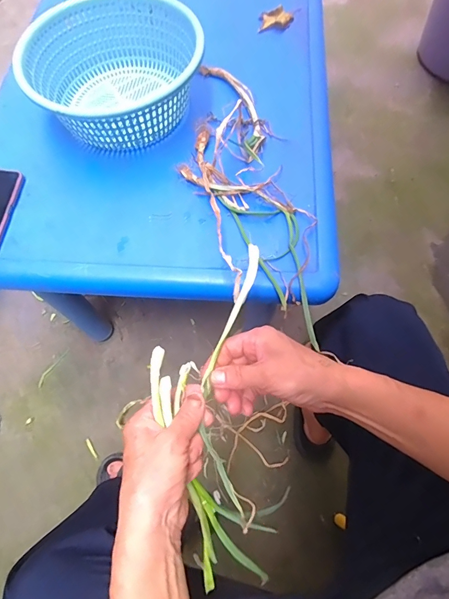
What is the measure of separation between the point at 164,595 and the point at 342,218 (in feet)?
3.34

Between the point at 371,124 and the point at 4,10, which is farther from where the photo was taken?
the point at 4,10

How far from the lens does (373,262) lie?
40.41 inches

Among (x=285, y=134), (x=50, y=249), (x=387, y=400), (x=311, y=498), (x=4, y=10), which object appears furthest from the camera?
(x=4, y=10)

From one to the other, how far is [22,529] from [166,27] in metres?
0.99

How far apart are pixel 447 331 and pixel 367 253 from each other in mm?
279

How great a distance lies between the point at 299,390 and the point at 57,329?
826mm

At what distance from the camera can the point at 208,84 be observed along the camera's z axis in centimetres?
64.6

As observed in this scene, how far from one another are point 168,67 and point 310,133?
0.27 metres

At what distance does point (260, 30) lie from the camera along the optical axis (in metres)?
0.71

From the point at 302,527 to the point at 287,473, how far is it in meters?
0.10

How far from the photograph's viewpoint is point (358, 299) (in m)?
0.52

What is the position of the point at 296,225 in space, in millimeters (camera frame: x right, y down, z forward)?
(102, -104, 527)

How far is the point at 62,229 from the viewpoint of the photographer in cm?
54.4

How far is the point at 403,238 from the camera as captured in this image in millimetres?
1081

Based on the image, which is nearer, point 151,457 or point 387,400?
point 151,457

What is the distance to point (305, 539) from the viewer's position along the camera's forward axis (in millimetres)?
776

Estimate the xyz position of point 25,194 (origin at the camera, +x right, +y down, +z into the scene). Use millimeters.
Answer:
(-305, -161, 567)

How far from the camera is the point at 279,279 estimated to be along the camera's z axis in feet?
1.61

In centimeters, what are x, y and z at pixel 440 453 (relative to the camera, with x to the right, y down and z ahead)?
(18.6, 13.2, 32.4)

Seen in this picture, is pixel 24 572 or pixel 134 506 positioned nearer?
pixel 134 506

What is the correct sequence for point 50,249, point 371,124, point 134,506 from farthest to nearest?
point 371,124 → point 50,249 → point 134,506

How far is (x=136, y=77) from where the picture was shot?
25.23 inches
